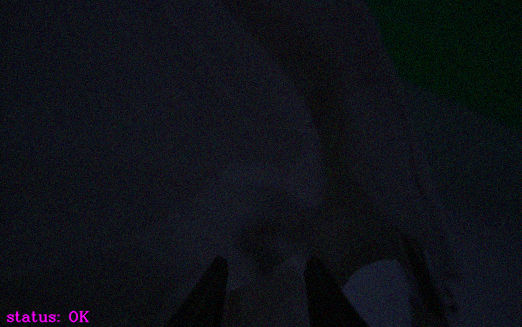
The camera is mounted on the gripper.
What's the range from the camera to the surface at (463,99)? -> about 182 millimeters
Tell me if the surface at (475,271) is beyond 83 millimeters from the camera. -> yes
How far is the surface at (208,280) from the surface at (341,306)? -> about 52 millimeters
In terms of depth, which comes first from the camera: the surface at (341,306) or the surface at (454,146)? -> the surface at (341,306)
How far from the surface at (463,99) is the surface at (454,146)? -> about 43 millimeters
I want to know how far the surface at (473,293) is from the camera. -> about 165 millimeters
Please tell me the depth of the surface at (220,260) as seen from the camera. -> about 90 millimeters
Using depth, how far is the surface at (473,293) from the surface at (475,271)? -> about 19 millimeters
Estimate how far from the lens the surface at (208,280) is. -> about 76 millimeters
